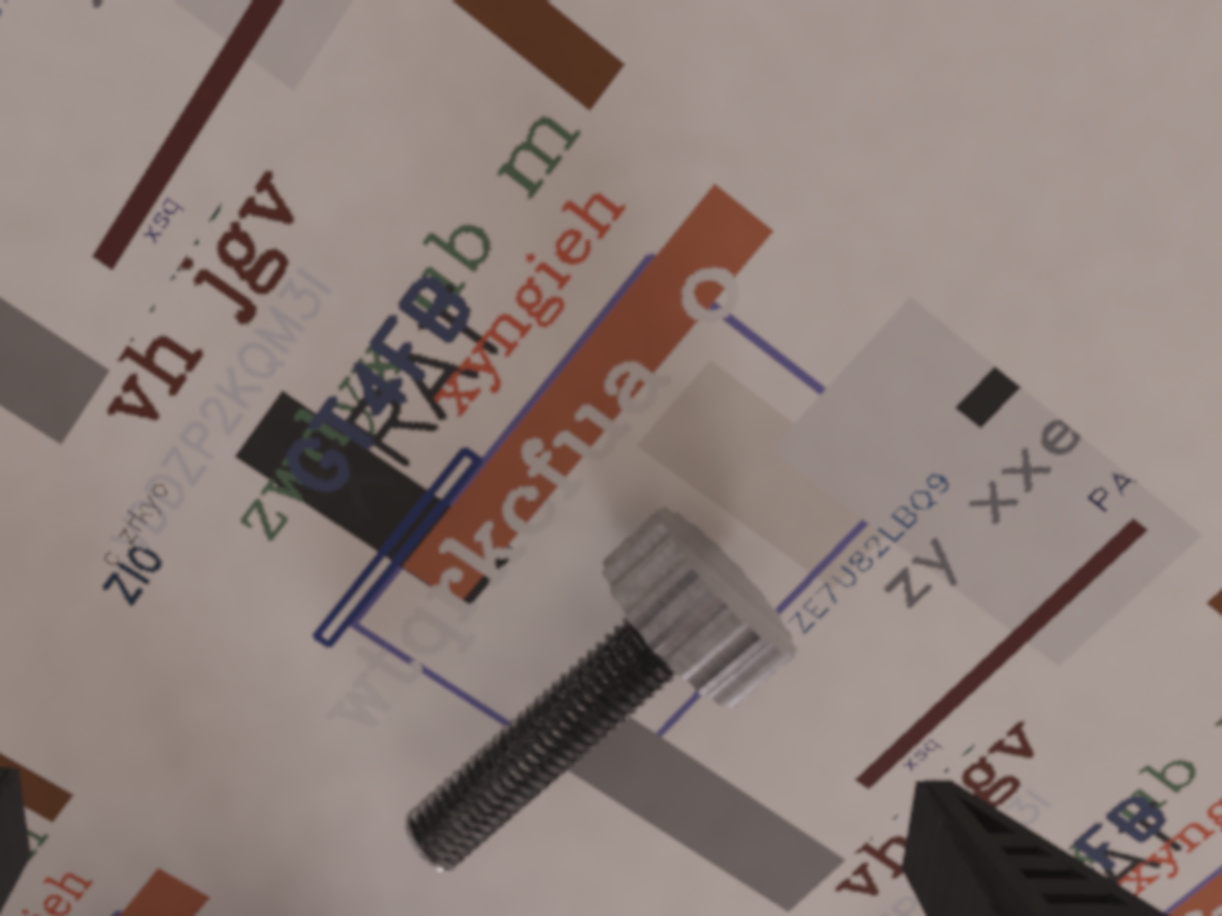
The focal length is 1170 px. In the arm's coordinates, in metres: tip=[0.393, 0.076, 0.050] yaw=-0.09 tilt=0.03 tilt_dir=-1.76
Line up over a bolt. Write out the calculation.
Bolt: at (677, 618)
Going straight down, the gripper lands at: (468, 559)
Gap right in the image: about 0.029 m
Gap up in the image: about 0.005 m (measured in the arm's xy plane; from this camera angle, the point appears below the landing spot)
Image right, in the arm's axes = (cos(yaw), sin(yaw)) = (cos(-0.09), sin(-0.09)) = (0.996, -0.090)
Image up, in the arm's axes = (-sin(yaw), cos(yaw)) = (0.090, 0.996)
Move = gap right * image right + gap up * image up = 0.029 * (0.996, -0.090) + 0.005 * (0.090, 0.996) = (0.029, 0.002) m
New position = tip + move = (0.393, 0.076) + (0.029, 0.002) = (0.422, 0.078) m
Distance to move = sqrt(0.029^2 + 0.002^2) = 0.029 m
Lined up before the move (within 0.02 m)? 0.029 >= 0.02, so no
